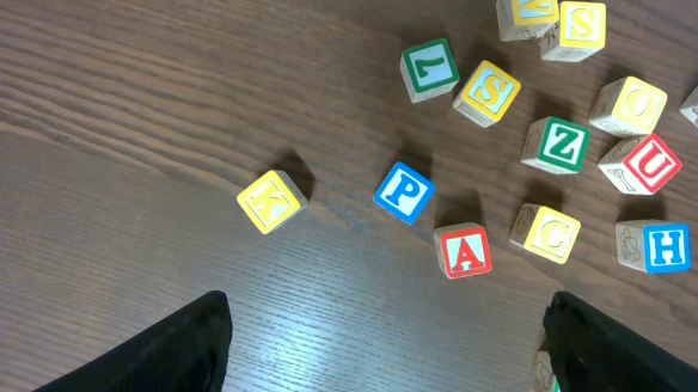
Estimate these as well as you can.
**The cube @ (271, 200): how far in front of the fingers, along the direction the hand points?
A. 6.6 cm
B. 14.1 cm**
B. 14.1 cm

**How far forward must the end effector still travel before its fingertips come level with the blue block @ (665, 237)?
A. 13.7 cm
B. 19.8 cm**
A. 13.7 cm

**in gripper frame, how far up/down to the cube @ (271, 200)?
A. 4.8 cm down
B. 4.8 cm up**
A. 4.8 cm down

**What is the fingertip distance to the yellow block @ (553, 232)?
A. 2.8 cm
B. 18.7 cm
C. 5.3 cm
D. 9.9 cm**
B. 18.7 cm

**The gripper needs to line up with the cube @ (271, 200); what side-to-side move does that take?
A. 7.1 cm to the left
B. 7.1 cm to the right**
A. 7.1 cm to the left

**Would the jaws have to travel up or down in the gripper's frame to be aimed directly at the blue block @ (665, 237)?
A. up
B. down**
B. down

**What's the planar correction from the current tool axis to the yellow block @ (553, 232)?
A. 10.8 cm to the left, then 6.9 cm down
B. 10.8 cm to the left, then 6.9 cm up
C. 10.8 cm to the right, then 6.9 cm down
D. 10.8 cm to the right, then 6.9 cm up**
C. 10.8 cm to the right, then 6.9 cm down

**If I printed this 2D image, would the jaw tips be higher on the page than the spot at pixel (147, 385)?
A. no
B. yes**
B. yes

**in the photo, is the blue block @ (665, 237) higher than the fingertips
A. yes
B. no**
A. yes

